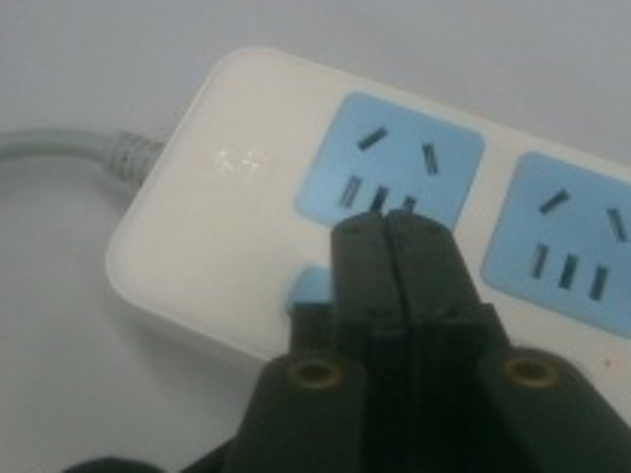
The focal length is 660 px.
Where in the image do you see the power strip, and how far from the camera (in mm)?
[201,234], 142 mm

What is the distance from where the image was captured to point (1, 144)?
171 millimetres

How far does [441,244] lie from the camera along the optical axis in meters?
0.095

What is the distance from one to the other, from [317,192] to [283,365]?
7.5 centimetres

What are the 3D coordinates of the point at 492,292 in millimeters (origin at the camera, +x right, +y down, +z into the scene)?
(36, 11, 135)

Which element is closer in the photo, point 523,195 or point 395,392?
point 395,392

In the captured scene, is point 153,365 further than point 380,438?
Yes

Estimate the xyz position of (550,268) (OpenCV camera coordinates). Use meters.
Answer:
(0.049, 0.007, 0.136)

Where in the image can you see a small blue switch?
(307,292)

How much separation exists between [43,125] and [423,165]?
11.0 cm

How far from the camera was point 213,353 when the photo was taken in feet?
0.489

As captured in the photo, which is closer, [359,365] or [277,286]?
[359,365]

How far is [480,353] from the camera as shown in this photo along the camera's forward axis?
0.258ft

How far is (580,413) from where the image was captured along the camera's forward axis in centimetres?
6.5

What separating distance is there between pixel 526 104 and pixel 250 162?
0.086 meters

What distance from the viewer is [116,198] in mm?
178

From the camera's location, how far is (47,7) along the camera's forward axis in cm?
20.4

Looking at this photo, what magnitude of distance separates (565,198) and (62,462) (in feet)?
0.420

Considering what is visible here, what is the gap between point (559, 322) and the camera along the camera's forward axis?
0.132m
